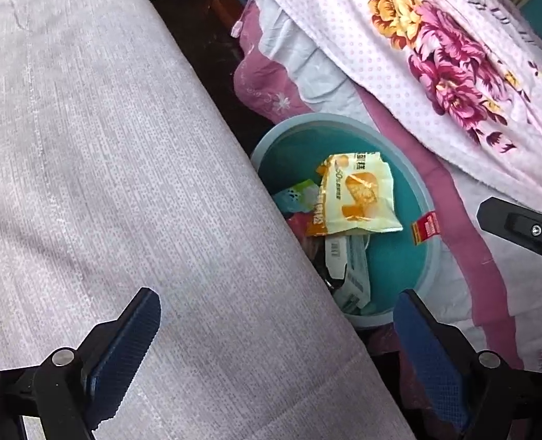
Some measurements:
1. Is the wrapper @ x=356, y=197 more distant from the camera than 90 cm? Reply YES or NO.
NO
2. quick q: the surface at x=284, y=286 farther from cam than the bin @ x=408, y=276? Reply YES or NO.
NO
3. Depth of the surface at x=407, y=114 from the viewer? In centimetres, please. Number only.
37.1
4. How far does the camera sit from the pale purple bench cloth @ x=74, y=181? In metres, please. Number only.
0.171
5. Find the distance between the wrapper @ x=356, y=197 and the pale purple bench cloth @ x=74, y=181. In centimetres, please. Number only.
29.9
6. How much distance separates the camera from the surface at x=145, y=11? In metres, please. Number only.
0.242
